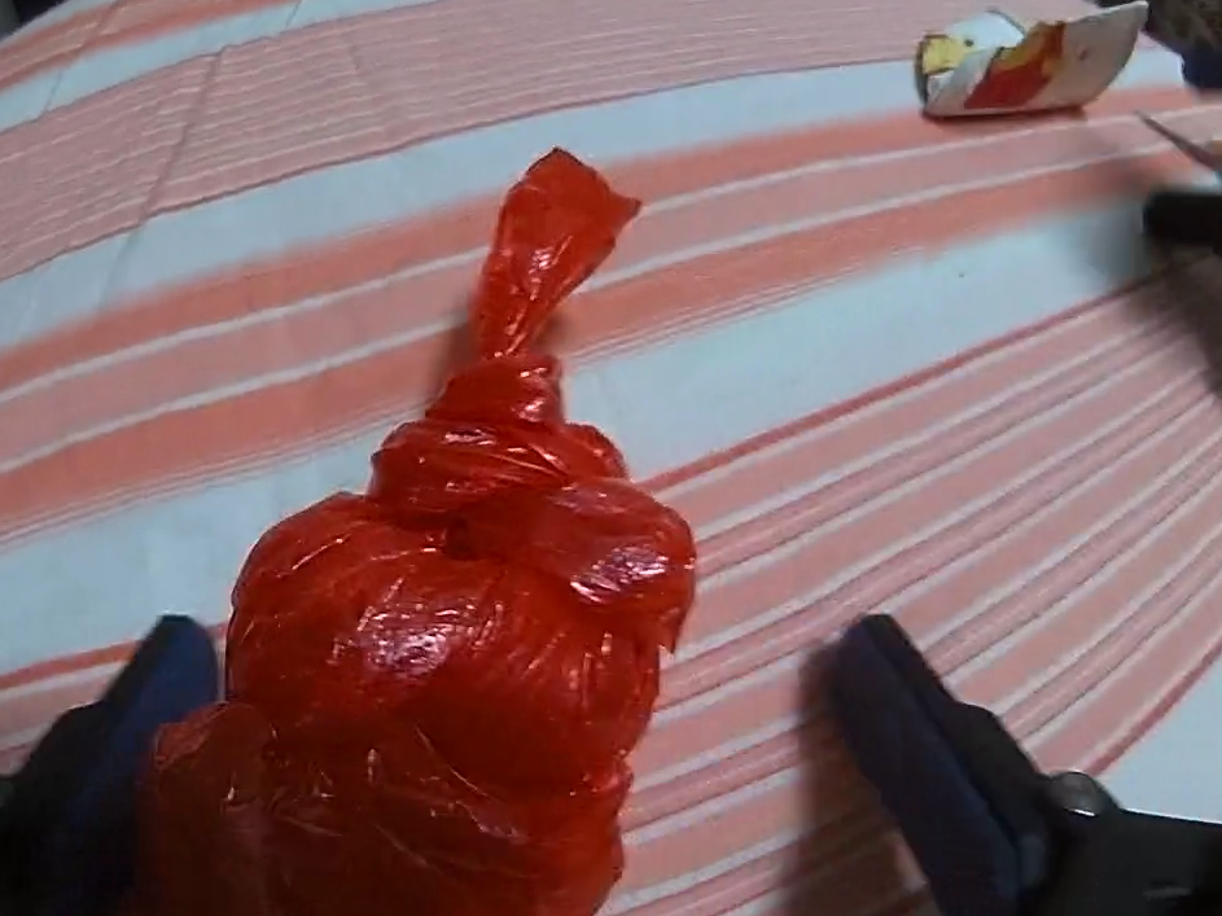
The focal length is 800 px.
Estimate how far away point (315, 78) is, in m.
0.209
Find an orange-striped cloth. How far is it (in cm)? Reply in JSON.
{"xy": [122, 301], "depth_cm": 15.6}
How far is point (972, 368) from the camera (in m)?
0.143
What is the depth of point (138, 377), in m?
0.143
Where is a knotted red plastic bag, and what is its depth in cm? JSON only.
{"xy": [388, 820], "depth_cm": 6.9}
